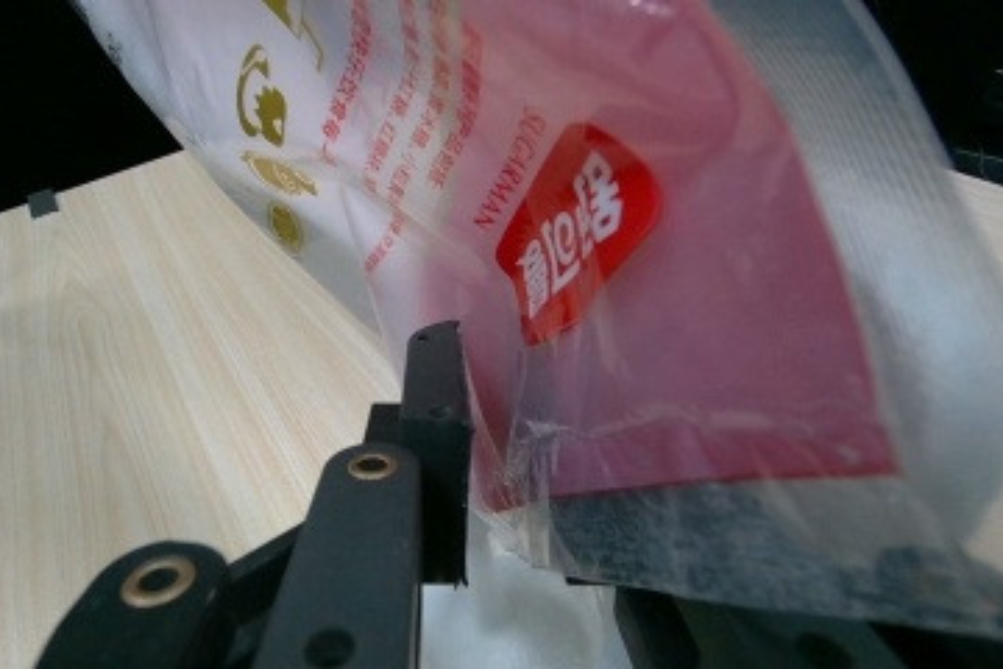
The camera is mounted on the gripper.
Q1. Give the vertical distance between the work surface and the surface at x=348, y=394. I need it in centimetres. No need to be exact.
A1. approximately 0 centimetres

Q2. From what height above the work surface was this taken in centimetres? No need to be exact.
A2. approximately 23 centimetres

